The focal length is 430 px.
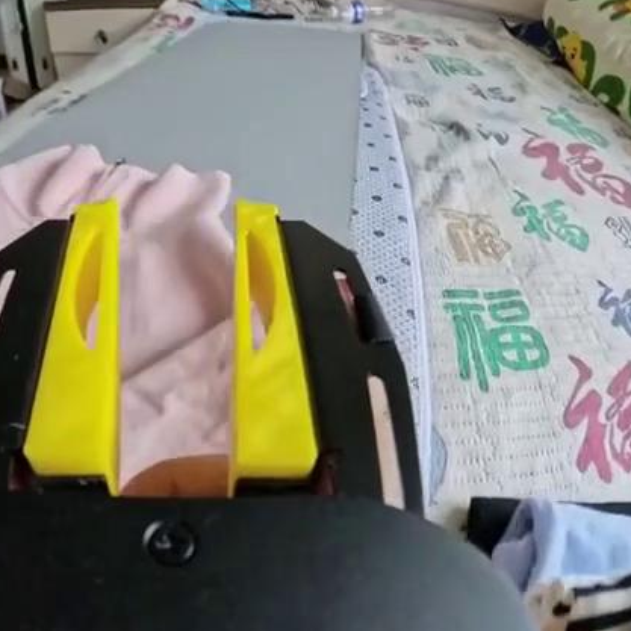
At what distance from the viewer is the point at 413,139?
0.540 metres

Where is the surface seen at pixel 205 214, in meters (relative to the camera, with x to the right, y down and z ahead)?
(-0.084, -0.077, 0.316)

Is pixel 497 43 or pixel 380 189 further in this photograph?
pixel 497 43

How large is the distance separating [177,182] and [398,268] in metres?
0.204

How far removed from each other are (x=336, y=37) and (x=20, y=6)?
4.224ft

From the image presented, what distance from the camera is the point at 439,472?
0.260 metres

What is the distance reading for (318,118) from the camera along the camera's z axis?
0.535 m

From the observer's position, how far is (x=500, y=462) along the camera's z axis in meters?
0.270

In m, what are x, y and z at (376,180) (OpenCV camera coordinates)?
(0.068, -0.136, 0.443)

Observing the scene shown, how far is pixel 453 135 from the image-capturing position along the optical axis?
0.573m

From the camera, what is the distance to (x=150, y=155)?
400 mm

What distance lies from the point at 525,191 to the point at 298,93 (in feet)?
1.149

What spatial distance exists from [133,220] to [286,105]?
346 millimetres

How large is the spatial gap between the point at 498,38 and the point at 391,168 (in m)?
1.081

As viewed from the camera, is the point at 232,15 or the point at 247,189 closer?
the point at 247,189

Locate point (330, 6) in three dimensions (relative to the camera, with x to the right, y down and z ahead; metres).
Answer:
(0.104, -0.893, 1.078)

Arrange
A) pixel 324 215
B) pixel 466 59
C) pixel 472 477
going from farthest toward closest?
pixel 466 59 > pixel 324 215 > pixel 472 477

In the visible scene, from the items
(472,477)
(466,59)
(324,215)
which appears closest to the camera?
(472,477)

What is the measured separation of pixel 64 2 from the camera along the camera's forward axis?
1.055 metres

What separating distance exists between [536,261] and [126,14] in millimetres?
1421

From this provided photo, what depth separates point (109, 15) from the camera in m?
1.083

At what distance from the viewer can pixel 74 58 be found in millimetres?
1189
